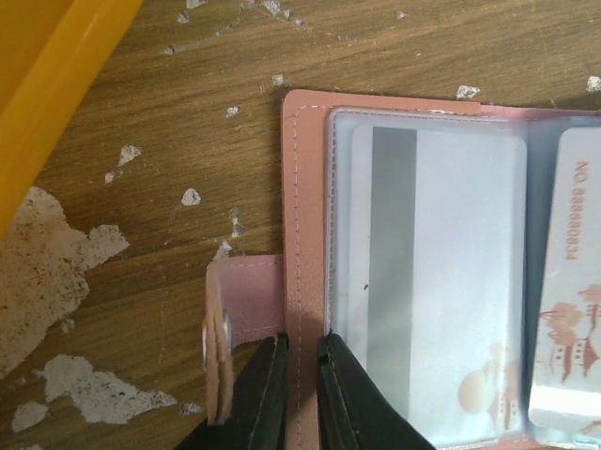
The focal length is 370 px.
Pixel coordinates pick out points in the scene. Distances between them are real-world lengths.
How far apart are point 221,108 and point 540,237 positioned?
3.81 inches

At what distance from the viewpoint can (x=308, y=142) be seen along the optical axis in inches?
3.84

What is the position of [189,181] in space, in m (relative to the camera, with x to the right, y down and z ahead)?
(-0.028, -0.012, 0.093)

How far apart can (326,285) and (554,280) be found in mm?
65

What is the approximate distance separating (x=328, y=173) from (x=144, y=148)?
0.153 ft

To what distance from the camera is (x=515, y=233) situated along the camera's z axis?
10.7 cm

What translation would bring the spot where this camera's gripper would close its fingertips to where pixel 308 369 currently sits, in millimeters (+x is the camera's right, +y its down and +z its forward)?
(2, 3, 2)

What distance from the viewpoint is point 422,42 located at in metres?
0.107

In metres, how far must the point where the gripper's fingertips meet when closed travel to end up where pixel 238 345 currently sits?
0.017

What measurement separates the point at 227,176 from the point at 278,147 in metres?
0.015

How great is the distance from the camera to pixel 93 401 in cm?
8.8

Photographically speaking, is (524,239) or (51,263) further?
(524,239)

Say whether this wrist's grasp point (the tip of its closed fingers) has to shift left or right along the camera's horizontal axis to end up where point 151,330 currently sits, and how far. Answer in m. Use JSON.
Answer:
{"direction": "left", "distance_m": 0.037}

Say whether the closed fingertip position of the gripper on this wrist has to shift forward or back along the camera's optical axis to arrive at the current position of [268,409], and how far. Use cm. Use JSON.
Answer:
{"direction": "back", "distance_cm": 2.7}

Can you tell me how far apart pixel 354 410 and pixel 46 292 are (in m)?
0.075

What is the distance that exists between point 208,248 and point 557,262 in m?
0.096

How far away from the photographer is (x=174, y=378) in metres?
0.092

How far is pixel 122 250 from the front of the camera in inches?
3.53

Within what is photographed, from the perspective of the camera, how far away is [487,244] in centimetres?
10.5

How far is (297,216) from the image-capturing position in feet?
0.317

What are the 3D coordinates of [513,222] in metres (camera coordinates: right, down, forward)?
(0.062, -0.002, 0.107)

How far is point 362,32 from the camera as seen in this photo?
0.103 m

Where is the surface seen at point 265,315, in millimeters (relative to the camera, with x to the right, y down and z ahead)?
(-9, 23, 97)
